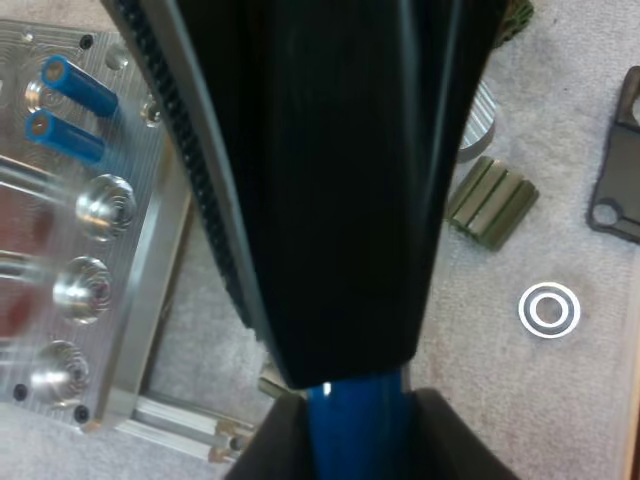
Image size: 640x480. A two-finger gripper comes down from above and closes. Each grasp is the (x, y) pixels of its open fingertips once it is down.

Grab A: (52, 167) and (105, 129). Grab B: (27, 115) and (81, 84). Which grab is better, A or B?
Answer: A

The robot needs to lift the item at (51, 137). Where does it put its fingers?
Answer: [[58, 169], [95, 116]]

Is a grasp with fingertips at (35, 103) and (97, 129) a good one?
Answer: No

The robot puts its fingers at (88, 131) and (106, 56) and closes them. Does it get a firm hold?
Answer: No

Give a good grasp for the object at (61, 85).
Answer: [[64, 101], [98, 63]]

